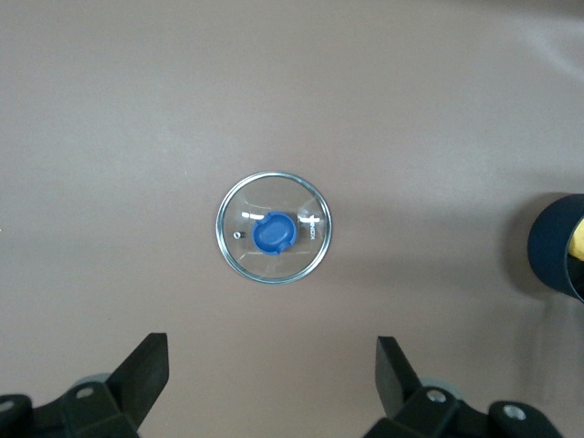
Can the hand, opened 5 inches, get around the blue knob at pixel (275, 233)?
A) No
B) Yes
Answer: B
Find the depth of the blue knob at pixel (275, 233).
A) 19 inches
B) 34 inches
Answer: A
